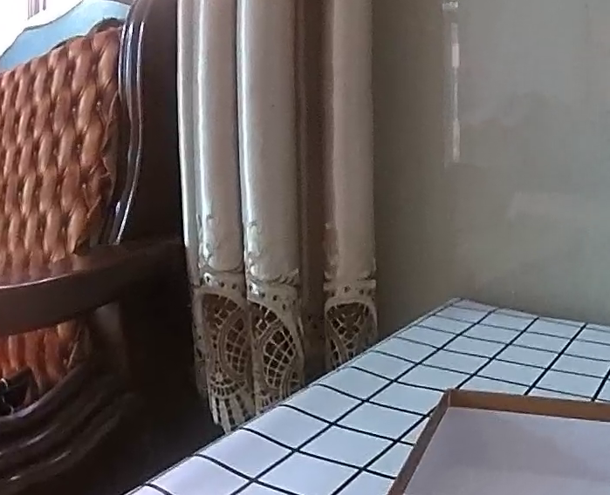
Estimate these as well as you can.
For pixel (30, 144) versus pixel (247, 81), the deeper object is pixel (30, 144).
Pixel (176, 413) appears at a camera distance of 775 millimeters.
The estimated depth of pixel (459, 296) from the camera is 703 millimeters.
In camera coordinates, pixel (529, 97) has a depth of 627 millimeters.
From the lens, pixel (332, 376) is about 488 millimeters away.
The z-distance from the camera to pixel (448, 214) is 697 millimeters.
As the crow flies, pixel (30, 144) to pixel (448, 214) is 601 millimeters.
